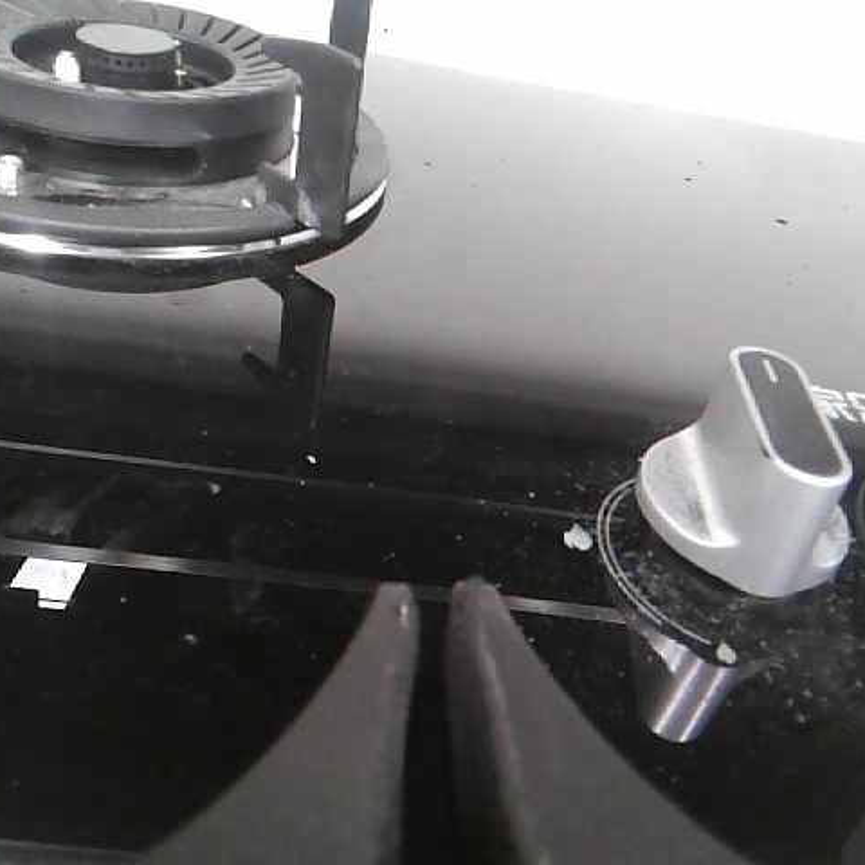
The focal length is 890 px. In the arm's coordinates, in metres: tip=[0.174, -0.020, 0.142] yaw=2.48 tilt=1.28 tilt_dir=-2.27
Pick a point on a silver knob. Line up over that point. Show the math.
Silver knob: at (739, 491)
Going straight down, the gripper lands at: (395, 797)
Offset right in the image ≈ 0.059 m
Offset up in the image ≈ 0.051 m
Image right, in the arm's axes = (cos(yaw), sin(yaw)) = (cos(2.48), sin(2.48)) = (-0.789, 0.614)
Image up, in the arm's axes = (-sin(yaw), cos(yaw)) = (-0.614, -0.789)
Move = offset right * image right + offset up * image up = 0.059 * (-0.789, 0.614) + 0.051 * (-0.614, -0.789) = (-0.078, -0.004) m
Target = tip + move = (0.174, -0.020) + (-0.078, -0.004) = (0.096, -0.024) m
Length of the move = sqrt((-0.078)^2 + (-0.004)^2) = 0.078 m
Lined up before the move (within 0.02 m)? 0.078 >= 0.02, so no
